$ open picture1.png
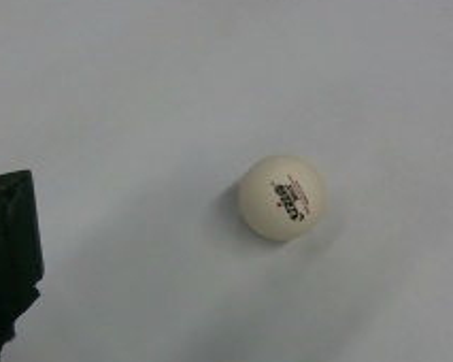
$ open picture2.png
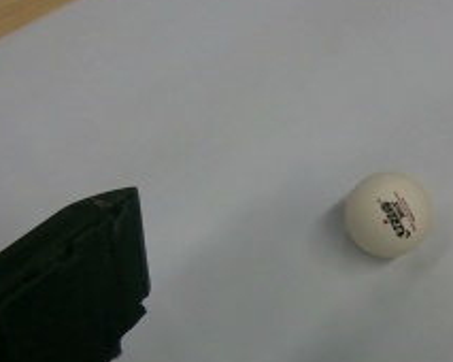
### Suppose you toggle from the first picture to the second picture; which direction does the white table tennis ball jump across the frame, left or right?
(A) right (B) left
A

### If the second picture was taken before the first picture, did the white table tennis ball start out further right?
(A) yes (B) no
A

